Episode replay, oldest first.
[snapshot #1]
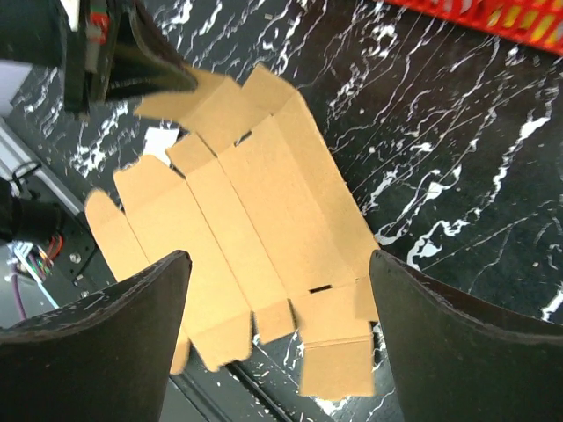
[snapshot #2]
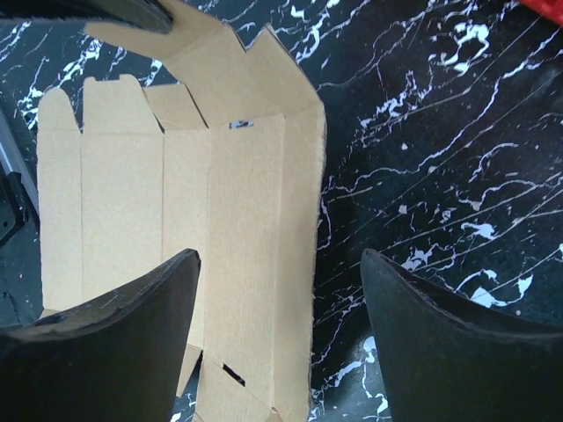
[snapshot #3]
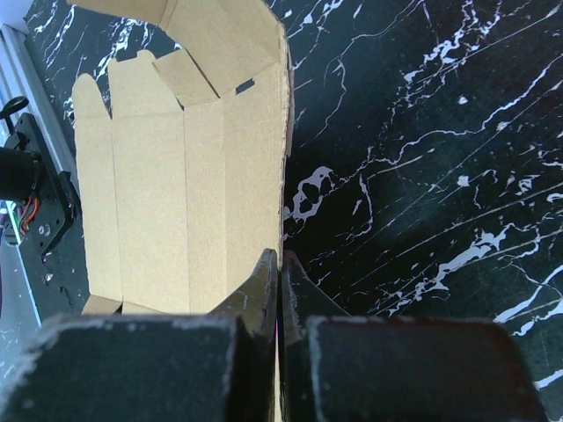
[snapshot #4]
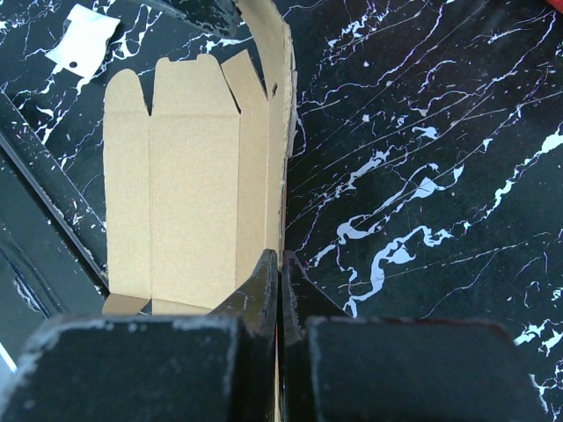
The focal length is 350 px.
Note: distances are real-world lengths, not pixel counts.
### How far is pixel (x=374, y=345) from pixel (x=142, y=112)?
33.6 cm

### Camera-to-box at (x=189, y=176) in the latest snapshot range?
30.8 cm

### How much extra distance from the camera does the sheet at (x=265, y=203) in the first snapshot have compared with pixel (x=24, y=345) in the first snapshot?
31.2 cm

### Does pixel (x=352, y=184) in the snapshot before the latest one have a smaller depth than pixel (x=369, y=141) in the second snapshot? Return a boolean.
True

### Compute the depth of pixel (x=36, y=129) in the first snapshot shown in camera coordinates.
57.8 cm

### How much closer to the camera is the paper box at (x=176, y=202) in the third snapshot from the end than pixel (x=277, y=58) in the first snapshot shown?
16.7 cm

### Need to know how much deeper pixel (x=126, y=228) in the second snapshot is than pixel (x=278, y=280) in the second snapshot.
9.7 cm

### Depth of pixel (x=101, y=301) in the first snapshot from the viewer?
8.8 cm

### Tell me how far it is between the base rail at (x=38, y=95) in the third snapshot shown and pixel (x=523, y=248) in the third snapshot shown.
57.1 cm

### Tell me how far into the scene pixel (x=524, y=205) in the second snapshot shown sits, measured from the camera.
23.1 cm

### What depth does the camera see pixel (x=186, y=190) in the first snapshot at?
39.8 cm

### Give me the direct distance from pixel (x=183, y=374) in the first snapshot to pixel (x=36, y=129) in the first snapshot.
48.0 cm

